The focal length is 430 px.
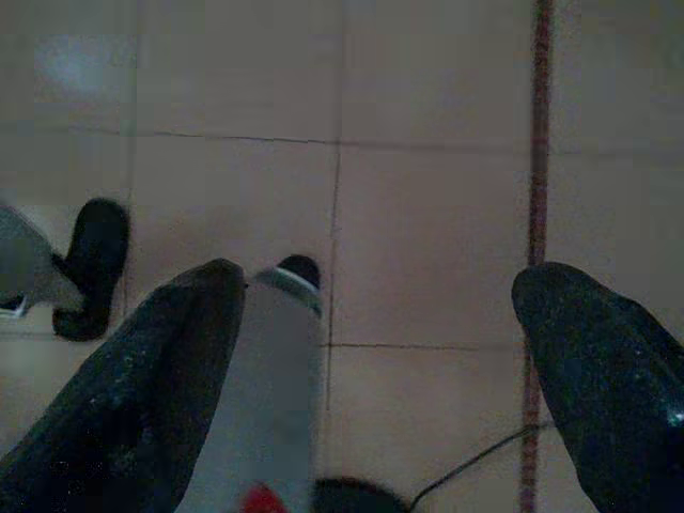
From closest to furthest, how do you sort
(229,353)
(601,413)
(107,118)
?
(601,413), (229,353), (107,118)

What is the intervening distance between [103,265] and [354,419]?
42.4 cm

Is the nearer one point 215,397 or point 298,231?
point 215,397

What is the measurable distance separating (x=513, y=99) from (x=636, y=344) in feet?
2.22

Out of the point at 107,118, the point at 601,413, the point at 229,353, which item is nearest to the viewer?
the point at 601,413

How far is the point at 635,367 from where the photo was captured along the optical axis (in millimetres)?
64

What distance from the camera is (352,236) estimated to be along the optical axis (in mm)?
644

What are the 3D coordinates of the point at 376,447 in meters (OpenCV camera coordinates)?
(0.054, 0.297, 0.648)

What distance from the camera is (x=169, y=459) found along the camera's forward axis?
0.208ft

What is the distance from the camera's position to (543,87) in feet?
2.13

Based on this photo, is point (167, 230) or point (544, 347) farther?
point (167, 230)

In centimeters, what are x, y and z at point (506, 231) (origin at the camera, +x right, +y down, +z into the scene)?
(25.3, -3.1, 65.5)

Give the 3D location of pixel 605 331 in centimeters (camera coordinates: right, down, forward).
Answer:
(4.4, 1.3, 7.0)

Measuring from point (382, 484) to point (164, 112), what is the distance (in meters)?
0.64

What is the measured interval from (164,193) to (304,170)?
0.684ft

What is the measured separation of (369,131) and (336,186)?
0.314ft

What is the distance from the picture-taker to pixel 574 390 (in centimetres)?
7.7

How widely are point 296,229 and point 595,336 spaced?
579mm

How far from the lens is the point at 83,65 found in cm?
61.5

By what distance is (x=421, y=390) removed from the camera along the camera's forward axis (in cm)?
65.1

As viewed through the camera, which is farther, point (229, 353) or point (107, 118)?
point (107, 118)

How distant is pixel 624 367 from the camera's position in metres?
0.07

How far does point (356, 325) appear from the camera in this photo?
64.4 cm
